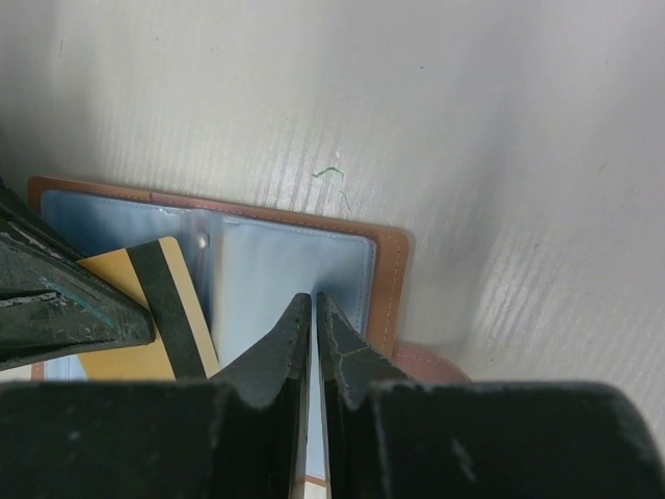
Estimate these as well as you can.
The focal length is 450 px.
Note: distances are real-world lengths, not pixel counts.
the spot at pixel x=270, y=369 distance from the spot at pixel x=121, y=197 ... 12.8 centimetres
the spot at pixel x=52, y=99 to the spot at pixel x=303, y=202 straight line ... 11.7 centimetres
the spot at pixel x=121, y=197 depth (from camera) ... 17.8 centimetres
measured depth of the spot at pixel x=53, y=61 ... 17.9 centimetres
closer: the spot at pixel x=270, y=369 or the spot at pixel x=303, y=202 ... the spot at pixel x=270, y=369
camera proximity the spot at pixel x=52, y=99 vs the spot at pixel x=295, y=93 ... the spot at pixel x=295, y=93
measured depth of the spot at pixel x=216, y=42 ... 16.1 centimetres
